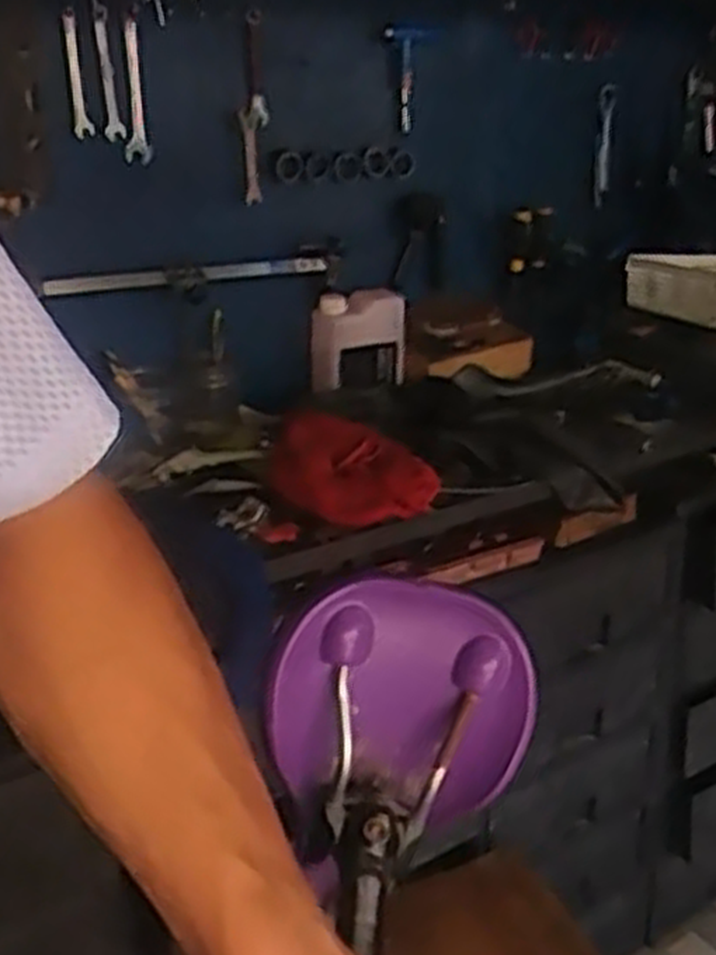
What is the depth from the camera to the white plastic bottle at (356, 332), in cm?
144.8
